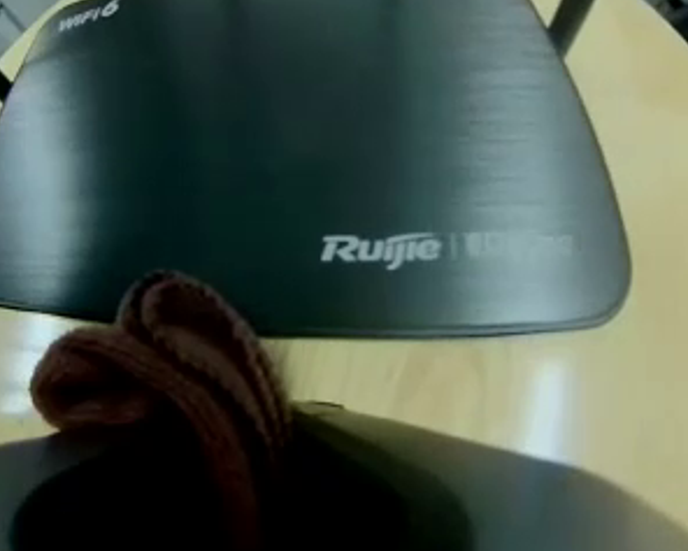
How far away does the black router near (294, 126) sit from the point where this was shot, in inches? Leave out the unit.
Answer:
4
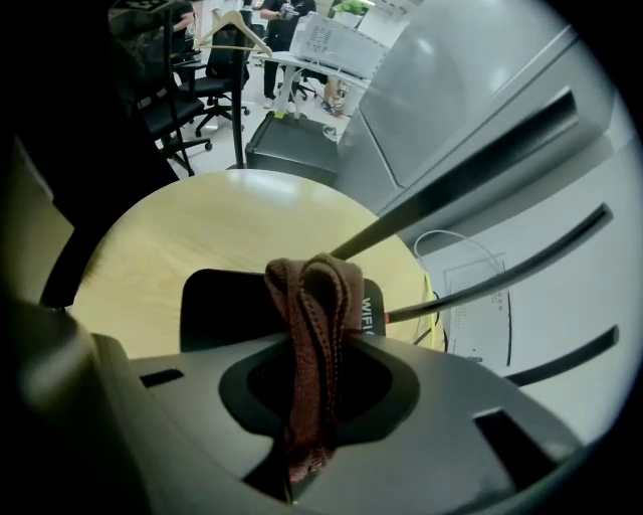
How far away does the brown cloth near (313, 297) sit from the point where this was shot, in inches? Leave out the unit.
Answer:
4
